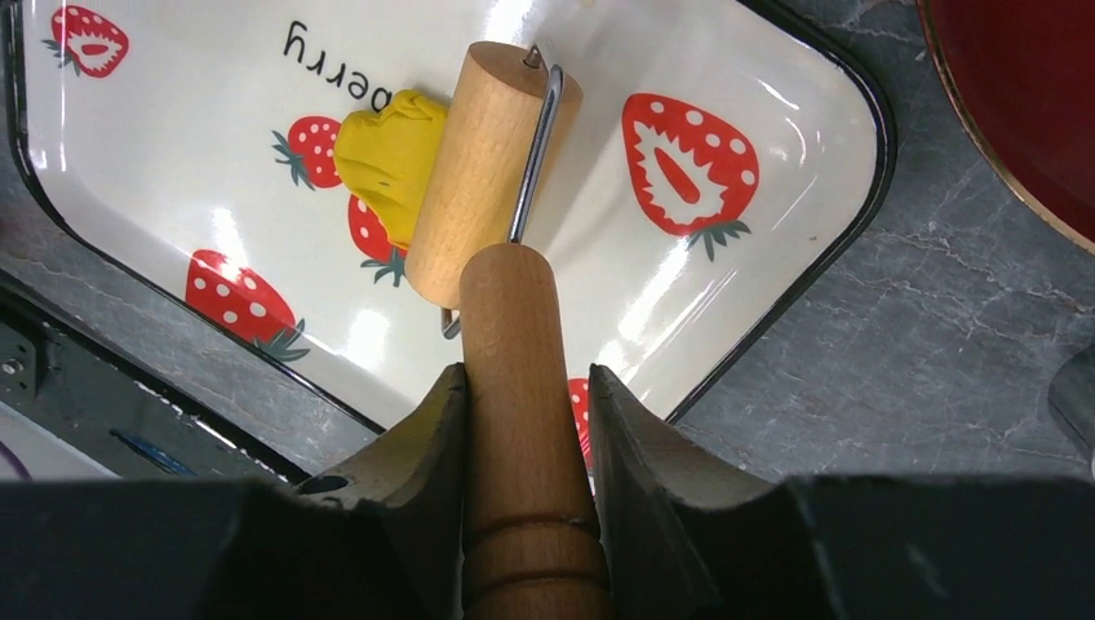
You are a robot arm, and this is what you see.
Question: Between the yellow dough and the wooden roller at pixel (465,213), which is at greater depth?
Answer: yellow dough

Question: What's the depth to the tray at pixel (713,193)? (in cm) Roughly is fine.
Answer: 21

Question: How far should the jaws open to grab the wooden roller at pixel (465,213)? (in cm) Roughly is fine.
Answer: 3

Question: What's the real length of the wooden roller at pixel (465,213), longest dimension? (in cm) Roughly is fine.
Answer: 10

